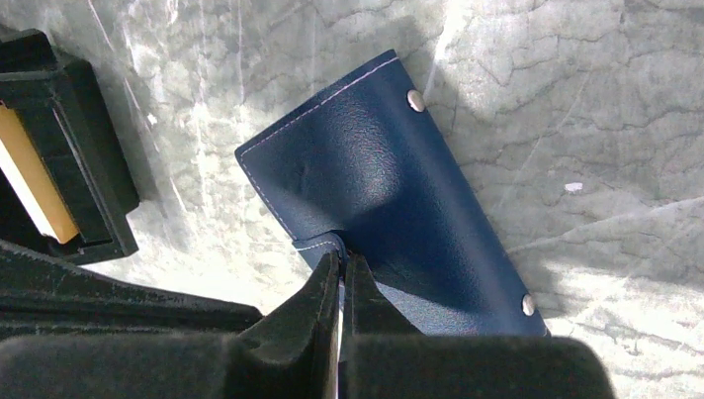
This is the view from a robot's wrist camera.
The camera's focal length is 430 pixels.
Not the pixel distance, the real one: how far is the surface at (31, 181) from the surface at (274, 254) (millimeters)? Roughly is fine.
126
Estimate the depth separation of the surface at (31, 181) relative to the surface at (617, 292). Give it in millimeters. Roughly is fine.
95
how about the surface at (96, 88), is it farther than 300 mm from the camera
Nope
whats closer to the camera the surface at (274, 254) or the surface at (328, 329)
surface at (328, 329)
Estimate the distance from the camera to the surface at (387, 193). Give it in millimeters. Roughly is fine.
131
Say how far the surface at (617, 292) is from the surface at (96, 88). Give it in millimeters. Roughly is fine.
250
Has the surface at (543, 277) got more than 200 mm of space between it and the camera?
Nope
